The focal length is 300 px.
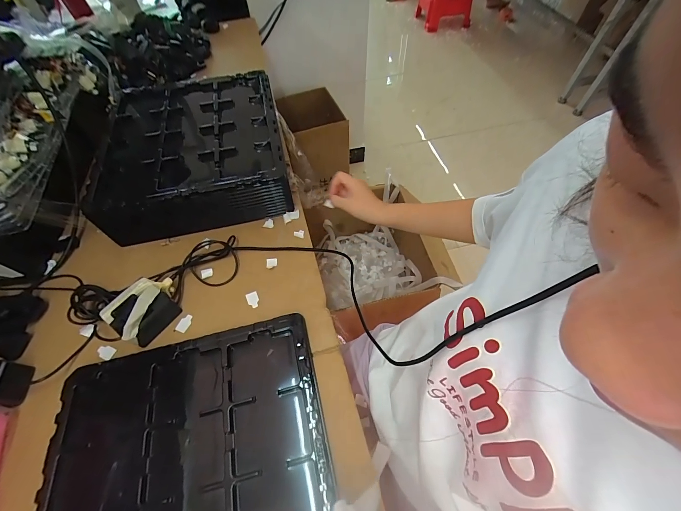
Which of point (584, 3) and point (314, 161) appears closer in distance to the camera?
point (314, 161)

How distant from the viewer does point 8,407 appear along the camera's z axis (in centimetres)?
39.6

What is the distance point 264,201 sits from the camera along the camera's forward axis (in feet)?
1.787

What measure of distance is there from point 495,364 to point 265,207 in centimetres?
44.8

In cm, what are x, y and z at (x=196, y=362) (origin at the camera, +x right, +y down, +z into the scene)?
(-21.6, 16.0, 44.5)

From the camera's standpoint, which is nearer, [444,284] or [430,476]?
[430,476]

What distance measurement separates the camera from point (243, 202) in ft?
1.759

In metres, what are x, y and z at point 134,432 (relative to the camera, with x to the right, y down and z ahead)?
(-0.359, 0.308, 0.517)

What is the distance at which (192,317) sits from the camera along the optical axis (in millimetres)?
477

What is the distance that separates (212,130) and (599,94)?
6.879 ft

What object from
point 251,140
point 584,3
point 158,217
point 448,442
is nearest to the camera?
point 448,442

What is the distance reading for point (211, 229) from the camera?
0.560 metres

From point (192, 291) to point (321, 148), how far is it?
2.984 feet

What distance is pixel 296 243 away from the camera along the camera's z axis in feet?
1.775

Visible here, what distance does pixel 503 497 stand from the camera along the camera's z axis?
0.773 ft

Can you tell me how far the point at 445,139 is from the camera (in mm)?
1731

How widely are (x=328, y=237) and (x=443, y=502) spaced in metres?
0.868

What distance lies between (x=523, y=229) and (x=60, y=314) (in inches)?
25.78

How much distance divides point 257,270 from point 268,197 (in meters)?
0.135

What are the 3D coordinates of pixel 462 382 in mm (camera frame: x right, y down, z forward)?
(120, 125, 293)

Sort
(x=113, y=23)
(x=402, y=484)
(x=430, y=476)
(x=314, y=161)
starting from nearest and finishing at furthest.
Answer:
(x=430, y=476), (x=402, y=484), (x=113, y=23), (x=314, y=161)

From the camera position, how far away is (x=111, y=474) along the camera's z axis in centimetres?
46.5

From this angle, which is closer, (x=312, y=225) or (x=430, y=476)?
(x=430, y=476)
